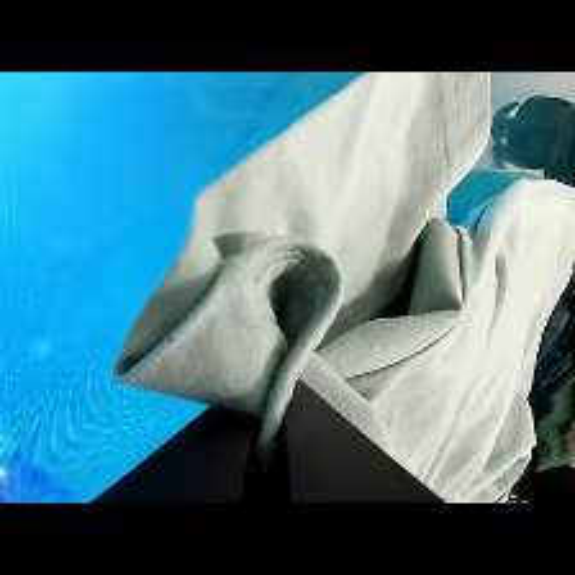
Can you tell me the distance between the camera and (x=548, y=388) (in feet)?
2.679

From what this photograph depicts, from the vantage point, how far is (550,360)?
76.1 centimetres

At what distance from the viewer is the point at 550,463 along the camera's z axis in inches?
35.94

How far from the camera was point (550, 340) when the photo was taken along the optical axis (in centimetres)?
72.3

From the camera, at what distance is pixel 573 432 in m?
0.881
